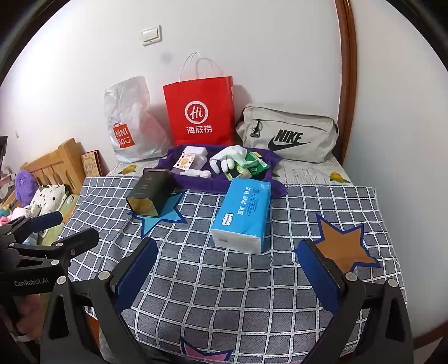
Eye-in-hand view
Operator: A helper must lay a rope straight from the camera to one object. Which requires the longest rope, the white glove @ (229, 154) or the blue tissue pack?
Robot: The white glove
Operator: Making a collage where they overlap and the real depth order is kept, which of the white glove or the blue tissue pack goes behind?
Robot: The white glove
